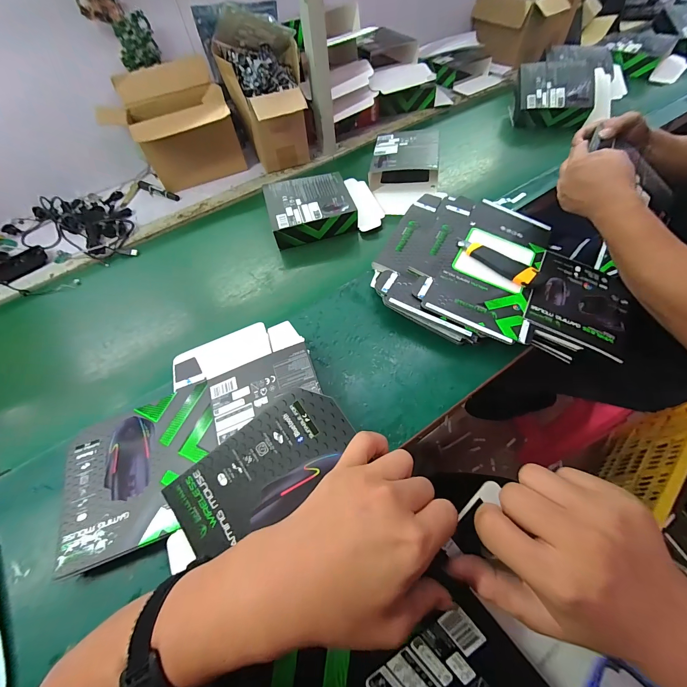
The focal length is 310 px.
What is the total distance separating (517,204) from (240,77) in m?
0.698

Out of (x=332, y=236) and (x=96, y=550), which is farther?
(x=332, y=236)

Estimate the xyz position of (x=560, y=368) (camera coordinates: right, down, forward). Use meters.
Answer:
(0.569, 0.067, 0.805)

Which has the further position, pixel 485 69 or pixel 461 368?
pixel 485 69

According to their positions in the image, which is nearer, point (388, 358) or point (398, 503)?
point (398, 503)

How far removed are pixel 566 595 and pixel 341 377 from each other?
14.58 inches

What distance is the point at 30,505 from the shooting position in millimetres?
452

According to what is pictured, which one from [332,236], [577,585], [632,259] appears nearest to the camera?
[577,585]

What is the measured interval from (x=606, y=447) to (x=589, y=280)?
85.8 cm

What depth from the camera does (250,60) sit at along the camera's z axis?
0.717m

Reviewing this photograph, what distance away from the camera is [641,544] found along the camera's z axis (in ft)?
0.591

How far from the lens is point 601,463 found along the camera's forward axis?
1.030m

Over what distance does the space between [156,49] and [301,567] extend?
1.064 m

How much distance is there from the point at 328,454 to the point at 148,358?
489 mm

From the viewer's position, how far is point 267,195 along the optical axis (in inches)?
27.06

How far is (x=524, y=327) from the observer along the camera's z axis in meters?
0.495

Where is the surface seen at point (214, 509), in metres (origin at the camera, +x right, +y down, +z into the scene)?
(-0.115, 0.148, 0.274)

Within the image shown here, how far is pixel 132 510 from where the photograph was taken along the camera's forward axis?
1.307 feet

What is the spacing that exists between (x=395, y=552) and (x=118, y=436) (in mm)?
455

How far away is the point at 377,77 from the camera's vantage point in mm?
833

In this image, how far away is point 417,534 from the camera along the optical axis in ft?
0.598

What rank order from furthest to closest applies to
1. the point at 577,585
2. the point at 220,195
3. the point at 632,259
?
1. the point at 220,195
2. the point at 632,259
3. the point at 577,585

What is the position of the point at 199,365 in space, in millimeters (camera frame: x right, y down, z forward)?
(-229, 34, 488)
